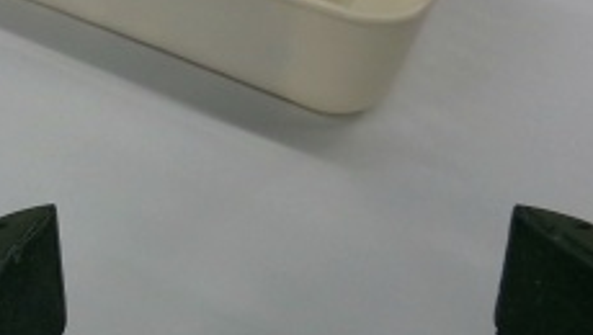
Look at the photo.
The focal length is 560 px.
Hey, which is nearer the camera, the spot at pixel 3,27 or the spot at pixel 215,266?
the spot at pixel 215,266

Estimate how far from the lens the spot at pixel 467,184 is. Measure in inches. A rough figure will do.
about 8 inches

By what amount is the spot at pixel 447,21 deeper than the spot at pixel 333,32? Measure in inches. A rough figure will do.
about 3 inches

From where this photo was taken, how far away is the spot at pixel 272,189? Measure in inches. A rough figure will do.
about 7 inches

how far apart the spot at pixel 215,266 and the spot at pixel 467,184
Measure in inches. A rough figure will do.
about 4 inches

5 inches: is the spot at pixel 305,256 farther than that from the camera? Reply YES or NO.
YES

